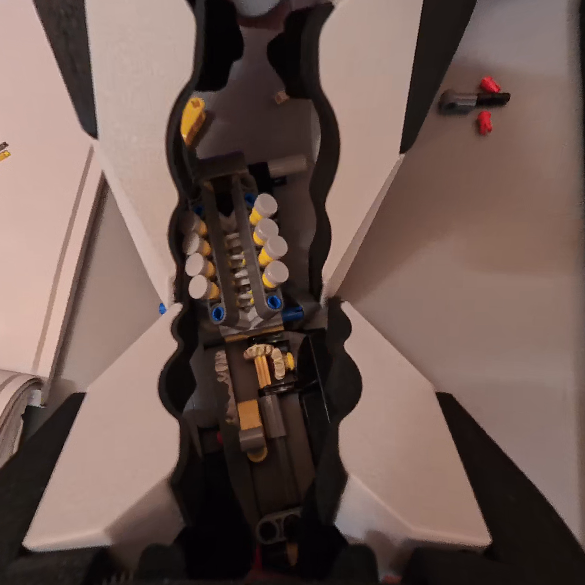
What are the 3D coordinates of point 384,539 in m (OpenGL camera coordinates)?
(0.015, -0.043, -0.061)

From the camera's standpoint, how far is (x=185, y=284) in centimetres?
13.8

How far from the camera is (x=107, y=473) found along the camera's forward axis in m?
0.065

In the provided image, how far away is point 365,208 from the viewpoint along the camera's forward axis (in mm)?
127

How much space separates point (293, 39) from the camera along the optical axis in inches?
4.97

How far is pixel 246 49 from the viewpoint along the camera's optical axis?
0.218m

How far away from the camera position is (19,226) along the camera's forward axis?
161 mm

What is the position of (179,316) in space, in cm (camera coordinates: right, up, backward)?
(-3.7, -0.9, -11.9)

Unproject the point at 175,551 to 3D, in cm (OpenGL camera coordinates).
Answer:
(-1.9, -4.1, -5.2)

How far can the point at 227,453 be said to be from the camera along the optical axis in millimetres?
129

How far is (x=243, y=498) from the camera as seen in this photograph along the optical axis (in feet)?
0.407

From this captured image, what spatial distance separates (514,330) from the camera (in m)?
0.171
